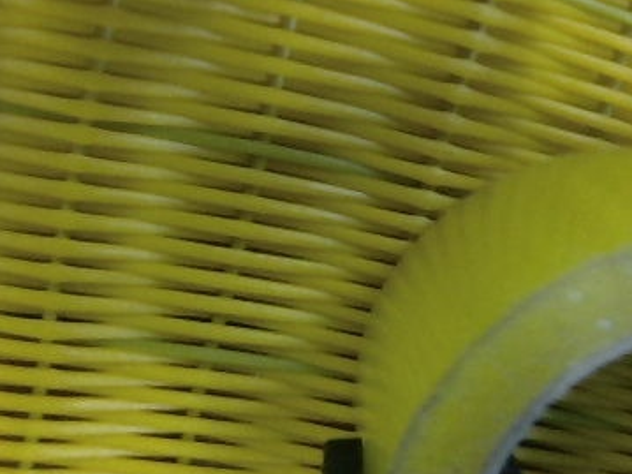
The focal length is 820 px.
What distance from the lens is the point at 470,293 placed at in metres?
0.14

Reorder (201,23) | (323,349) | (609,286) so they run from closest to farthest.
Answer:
(609,286), (201,23), (323,349)

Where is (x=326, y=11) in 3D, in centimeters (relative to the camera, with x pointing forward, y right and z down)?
(15.5, 0.2, -4.3)

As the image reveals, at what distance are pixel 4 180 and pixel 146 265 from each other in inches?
1.22

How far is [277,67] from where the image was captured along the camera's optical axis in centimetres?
15.7

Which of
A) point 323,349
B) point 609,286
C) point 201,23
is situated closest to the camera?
point 609,286

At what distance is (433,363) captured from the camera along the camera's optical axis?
13.4cm

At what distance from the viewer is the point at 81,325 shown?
0.17 metres

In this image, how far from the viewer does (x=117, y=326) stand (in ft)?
0.55

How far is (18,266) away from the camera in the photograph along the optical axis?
162 millimetres

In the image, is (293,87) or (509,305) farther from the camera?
(293,87)

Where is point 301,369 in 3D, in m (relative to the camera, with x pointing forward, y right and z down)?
(0.177, -0.003, 0.028)

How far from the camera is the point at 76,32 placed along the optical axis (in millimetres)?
151

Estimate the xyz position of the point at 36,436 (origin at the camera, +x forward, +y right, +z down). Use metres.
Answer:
(0.172, -0.057, 0.040)

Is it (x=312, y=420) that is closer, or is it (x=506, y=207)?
(x=506, y=207)

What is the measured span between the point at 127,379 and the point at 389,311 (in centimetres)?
5.6

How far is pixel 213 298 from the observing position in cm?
16.9

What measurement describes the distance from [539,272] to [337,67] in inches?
2.28

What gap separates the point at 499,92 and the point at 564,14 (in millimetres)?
20

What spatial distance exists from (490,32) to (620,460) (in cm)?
10.5

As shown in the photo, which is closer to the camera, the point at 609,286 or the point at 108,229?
the point at 609,286

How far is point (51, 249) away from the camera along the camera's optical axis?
0.531ft

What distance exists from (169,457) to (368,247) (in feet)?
0.20
